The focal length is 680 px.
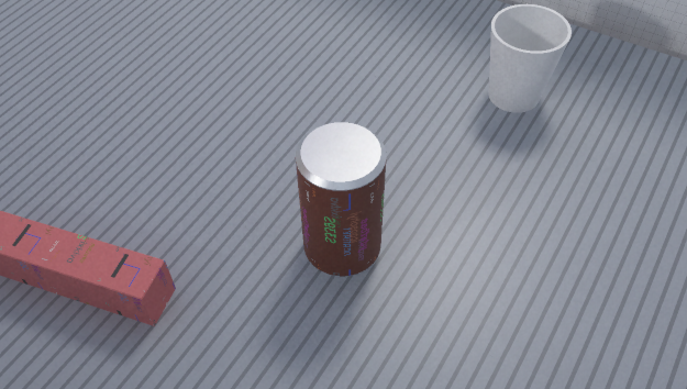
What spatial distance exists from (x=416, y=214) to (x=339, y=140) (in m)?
0.14

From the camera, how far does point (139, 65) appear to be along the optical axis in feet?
2.43

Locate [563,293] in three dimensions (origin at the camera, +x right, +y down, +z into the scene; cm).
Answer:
(17.7, 8.0, 55.9)

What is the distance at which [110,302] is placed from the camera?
0.53 metres

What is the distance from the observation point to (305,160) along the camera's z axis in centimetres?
48.9

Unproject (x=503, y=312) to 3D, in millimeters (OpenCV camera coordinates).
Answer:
(127, 94, 549)

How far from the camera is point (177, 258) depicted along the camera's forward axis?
22.94 inches

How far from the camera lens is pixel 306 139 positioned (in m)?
0.50

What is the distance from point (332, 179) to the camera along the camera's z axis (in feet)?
1.57

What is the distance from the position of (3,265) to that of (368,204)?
306 mm

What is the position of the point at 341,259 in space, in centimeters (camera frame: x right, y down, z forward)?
(-0.2, 5.2, 54.6)

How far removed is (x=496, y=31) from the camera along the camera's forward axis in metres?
0.66

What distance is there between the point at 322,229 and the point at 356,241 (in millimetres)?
30

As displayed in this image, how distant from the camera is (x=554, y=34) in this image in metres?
0.66

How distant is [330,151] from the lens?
494mm
